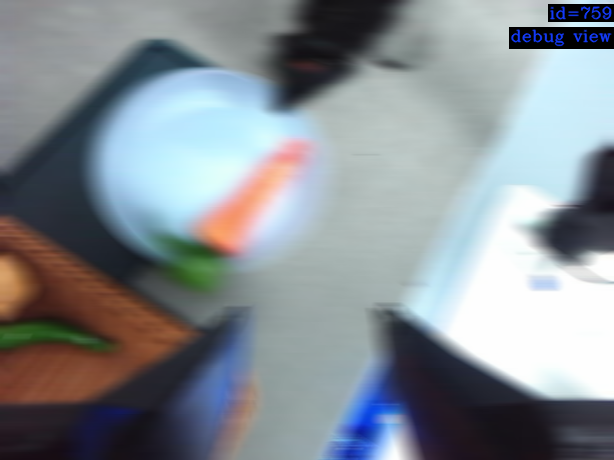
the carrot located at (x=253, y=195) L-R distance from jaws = 6 centimeters left
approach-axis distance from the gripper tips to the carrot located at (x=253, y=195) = 29 centimeters
